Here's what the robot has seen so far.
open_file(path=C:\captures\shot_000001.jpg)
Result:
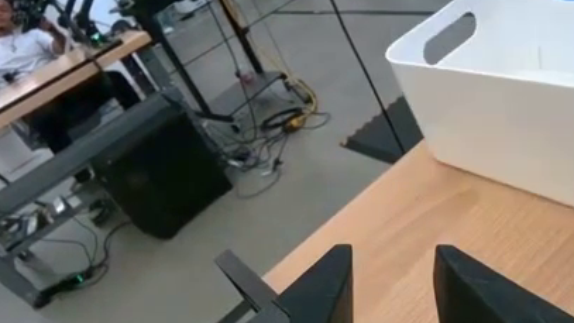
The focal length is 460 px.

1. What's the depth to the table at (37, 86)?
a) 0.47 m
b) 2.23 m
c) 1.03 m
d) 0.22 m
b
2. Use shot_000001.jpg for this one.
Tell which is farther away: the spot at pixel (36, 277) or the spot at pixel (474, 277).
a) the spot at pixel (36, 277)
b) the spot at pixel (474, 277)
a
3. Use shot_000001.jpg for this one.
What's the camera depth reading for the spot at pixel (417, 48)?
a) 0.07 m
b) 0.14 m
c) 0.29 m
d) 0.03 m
c
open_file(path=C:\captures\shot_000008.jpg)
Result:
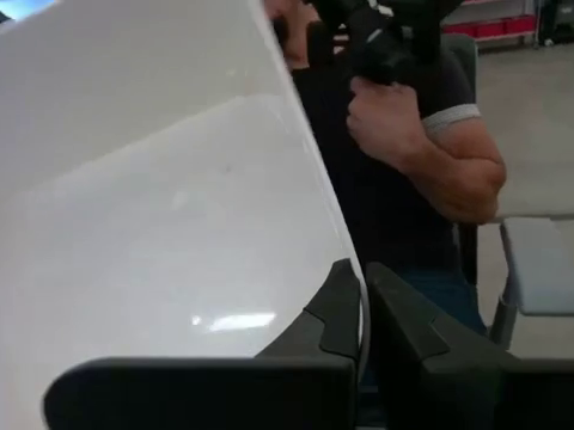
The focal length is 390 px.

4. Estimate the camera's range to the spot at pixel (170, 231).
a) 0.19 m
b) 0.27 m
a
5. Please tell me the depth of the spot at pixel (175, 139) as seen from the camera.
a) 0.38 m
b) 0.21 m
b
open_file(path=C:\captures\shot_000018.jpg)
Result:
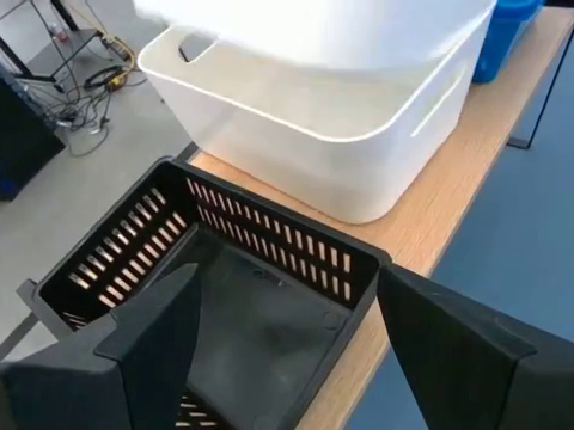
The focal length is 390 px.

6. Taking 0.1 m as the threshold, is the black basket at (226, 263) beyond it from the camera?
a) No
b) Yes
b
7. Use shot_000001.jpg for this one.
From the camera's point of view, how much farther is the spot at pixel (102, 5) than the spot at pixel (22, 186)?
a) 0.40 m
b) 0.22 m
a
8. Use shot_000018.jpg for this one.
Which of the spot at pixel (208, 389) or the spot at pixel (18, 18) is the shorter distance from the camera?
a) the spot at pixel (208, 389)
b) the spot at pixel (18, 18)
a
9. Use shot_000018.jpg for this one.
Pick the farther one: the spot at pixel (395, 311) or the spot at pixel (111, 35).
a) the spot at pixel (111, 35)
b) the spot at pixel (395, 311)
a
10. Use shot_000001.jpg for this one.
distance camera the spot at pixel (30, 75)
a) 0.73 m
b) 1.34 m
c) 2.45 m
c
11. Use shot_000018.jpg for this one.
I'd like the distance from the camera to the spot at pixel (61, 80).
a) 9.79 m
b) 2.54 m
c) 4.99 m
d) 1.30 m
b
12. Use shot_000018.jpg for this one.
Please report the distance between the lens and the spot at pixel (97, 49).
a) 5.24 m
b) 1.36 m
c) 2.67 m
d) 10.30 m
c
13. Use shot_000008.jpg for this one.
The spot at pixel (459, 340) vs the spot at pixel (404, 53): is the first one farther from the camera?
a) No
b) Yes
a
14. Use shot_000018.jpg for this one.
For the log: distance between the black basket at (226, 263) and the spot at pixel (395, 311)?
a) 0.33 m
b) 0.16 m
b
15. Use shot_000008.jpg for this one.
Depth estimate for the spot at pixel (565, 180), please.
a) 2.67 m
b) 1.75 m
b
